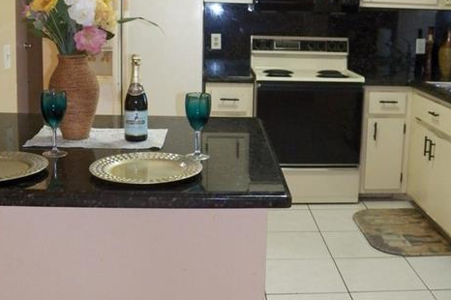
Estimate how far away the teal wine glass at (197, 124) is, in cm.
194.7
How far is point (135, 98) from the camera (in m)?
2.170
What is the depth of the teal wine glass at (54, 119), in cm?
197.3
